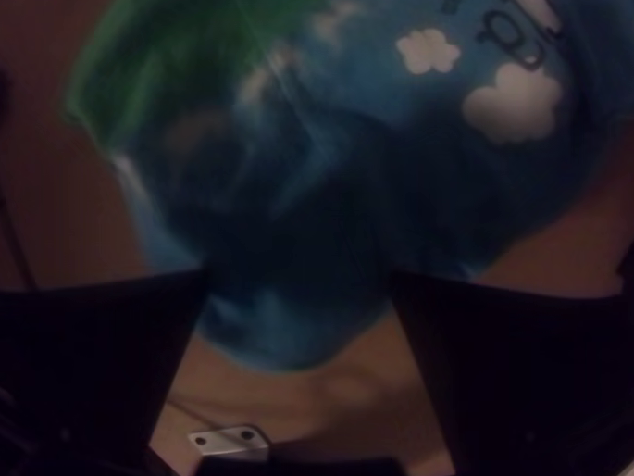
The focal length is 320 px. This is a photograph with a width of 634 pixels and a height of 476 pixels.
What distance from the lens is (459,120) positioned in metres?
0.131

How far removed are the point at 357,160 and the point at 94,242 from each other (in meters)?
0.155

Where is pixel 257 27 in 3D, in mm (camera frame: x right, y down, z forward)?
(-27, -98, 123)

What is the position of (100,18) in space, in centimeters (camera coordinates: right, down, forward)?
(-13.1, -12.7, 12.3)

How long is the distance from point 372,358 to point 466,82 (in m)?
0.151

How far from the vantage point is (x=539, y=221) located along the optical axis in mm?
149

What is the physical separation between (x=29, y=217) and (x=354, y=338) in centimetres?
22.6

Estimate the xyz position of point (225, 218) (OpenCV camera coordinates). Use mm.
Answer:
(-39, -8, 133)

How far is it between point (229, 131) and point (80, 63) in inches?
4.50

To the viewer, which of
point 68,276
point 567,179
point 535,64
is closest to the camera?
point 535,64

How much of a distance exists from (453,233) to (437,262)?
1.6 cm

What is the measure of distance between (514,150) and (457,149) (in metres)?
0.032

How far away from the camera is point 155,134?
0.421ft

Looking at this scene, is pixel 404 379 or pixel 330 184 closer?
pixel 330 184

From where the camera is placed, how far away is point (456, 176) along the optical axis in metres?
0.140

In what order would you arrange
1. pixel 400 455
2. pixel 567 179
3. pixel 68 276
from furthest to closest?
1. pixel 400 455
2. pixel 68 276
3. pixel 567 179

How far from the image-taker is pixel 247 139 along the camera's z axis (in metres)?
0.133

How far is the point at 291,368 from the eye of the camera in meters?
0.168

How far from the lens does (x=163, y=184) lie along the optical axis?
0.427 feet

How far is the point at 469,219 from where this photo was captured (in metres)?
0.146

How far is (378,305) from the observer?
0.153 metres

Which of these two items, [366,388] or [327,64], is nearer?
[327,64]

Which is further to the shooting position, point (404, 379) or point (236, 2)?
point (404, 379)
